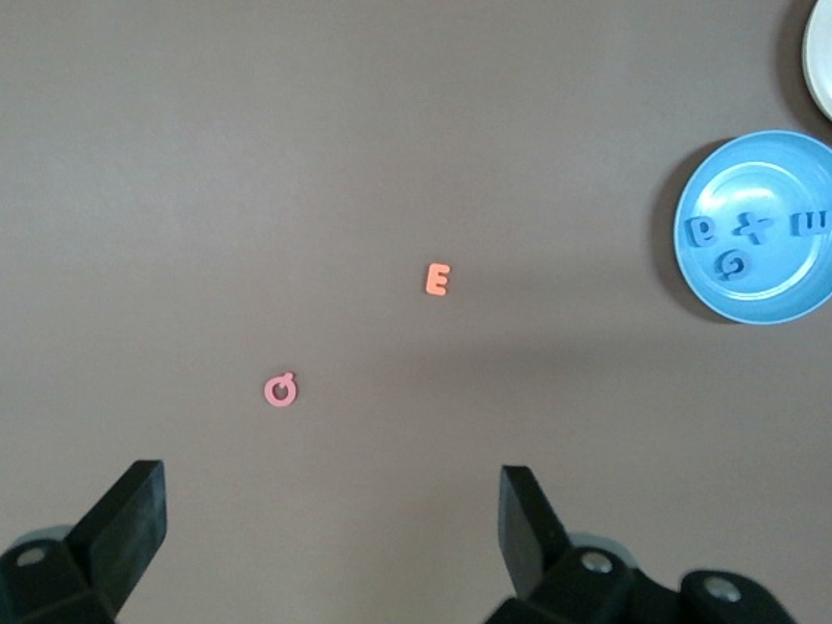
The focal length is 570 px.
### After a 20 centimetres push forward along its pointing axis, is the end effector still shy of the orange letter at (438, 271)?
yep

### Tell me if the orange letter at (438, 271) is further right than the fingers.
yep

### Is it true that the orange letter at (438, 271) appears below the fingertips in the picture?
nope

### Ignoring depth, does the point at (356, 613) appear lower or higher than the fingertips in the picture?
lower

